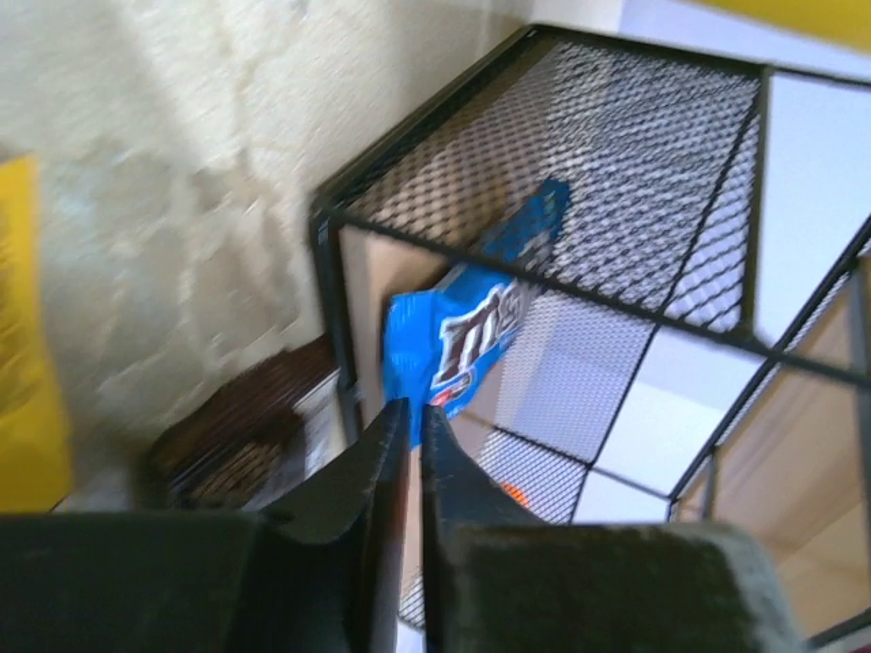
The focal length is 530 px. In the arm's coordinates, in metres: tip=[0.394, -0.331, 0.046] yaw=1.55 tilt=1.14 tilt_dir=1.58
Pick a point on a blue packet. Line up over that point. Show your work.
Blue packet: pixel (449, 332)
Where the gripper would land: (328, 384)
Offset right in the image ≈ 0.025 m
Offset up in the image ≈ 0.011 m
Image right, in the arm's axes = (cos(yaw), sin(yaw)) = (cos(1.55), sin(1.55)) = (0.021, 1.000)
Image up, in the arm's axes = (-sin(yaw), cos(yaw)) = (-1.000, 0.021)
Move = offset right × image right + offset up × image up = 0.025 × (0.021, 1.000) + 0.011 × (-1.000, 0.021) = (-0.010, 0.025) m
New position = tip + move = (0.394, -0.331) + (-0.010, 0.025) = (0.384, -0.306) m
Distance to move = √((-0.010)² + 0.025²) = 0.027 m
Lined up already (within 0.02 m)? 0.027 ≥ 0.02, so no
